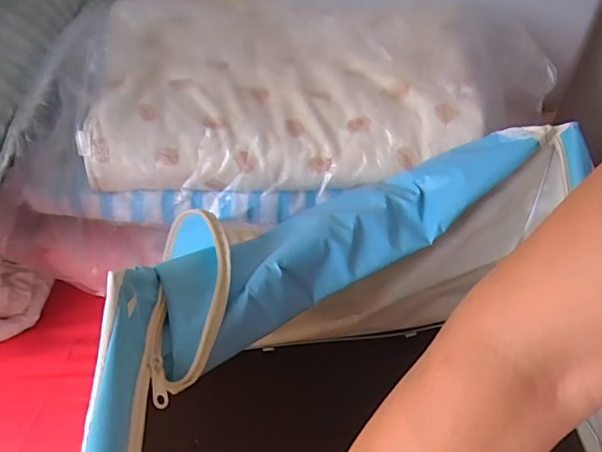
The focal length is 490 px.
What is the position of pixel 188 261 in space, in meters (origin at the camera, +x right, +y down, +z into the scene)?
(-0.092, 0.029, 0.401)

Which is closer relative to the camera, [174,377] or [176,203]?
[174,377]

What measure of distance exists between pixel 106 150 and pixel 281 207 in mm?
190

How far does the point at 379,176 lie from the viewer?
1.751 feet

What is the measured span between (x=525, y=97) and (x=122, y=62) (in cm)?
43.3

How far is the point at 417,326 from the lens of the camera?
1.938 feet

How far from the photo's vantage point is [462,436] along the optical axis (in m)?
0.205

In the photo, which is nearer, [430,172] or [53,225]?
[430,172]

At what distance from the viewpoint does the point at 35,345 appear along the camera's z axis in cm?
61.7

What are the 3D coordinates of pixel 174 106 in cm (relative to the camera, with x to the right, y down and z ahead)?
(-13.6, -12.8, 53.7)

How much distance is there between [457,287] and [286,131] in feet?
0.874

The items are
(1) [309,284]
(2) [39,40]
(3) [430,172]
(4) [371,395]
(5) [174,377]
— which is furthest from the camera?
(4) [371,395]

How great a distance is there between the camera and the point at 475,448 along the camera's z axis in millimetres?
204

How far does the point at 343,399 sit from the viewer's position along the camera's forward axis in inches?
23.61

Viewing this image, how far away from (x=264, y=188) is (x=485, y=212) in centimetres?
23.5

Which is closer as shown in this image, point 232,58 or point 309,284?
point 309,284

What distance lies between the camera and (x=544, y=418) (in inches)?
8.24

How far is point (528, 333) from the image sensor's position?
20.0 centimetres

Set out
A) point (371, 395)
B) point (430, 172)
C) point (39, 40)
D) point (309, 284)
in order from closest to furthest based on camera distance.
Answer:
point (309, 284), point (430, 172), point (39, 40), point (371, 395)

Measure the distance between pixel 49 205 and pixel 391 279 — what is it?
375 millimetres

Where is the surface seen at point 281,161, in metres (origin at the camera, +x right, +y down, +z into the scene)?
(-0.020, -0.069, 0.528)

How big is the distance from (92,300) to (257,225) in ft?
0.817

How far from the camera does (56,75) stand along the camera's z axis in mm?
522
